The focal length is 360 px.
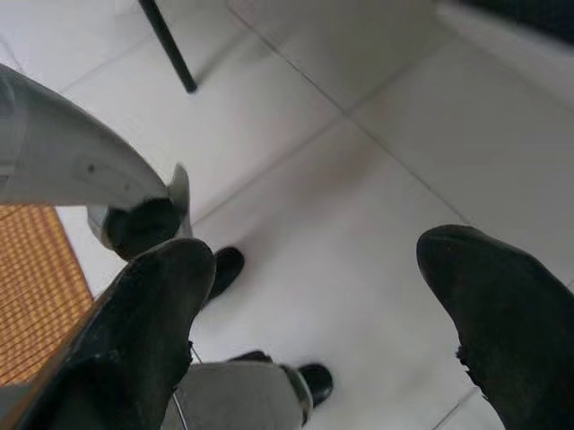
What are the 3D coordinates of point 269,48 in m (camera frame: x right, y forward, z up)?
(-0.044, 0.930, 0.412)

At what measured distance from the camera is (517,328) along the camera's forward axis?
66mm

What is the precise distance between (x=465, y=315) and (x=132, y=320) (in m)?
0.072

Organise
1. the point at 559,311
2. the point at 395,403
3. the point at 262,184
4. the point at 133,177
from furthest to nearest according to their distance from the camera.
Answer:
1. the point at 262,184
2. the point at 395,403
3. the point at 133,177
4. the point at 559,311

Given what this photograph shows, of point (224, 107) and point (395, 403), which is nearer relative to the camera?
point (395, 403)

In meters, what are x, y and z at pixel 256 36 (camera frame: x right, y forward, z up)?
(-0.080, 0.950, 0.454)

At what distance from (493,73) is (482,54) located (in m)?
0.057

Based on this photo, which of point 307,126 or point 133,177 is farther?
point 307,126

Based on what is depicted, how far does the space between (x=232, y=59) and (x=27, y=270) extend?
68.3 centimetres

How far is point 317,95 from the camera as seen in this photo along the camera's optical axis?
874 mm

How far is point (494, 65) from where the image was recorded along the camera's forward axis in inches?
34.37

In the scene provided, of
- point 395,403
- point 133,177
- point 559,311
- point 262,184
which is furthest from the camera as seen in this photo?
point 262,184

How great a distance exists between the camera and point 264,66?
35.90 inches

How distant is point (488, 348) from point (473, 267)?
0.017 meters

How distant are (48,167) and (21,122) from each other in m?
0.039

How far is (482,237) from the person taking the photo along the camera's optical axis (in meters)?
0.083

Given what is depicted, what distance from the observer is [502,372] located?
0.233 ft

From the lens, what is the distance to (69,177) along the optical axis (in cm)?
28.4

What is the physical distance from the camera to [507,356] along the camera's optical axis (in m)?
0.069

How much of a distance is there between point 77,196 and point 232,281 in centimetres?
43.0

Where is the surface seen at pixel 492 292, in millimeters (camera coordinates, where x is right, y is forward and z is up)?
(41, 72, -16)

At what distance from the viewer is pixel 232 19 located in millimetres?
985

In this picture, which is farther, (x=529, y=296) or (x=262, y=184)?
(x=262, y=184)
